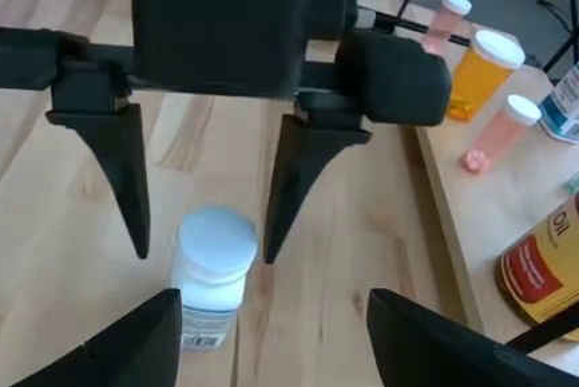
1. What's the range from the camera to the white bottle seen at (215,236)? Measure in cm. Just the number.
21
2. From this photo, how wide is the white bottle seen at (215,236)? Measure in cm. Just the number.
4
